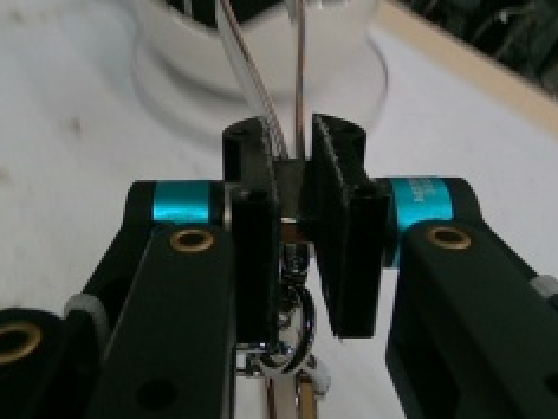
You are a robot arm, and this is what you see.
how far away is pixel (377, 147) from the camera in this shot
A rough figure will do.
310 millimeters.
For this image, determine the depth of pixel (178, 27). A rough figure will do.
242 millimeters.
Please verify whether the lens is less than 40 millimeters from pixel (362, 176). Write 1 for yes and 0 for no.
0
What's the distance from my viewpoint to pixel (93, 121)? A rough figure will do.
284 millimeters.
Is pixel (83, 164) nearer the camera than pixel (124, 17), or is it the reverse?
Pixel (83, 164).
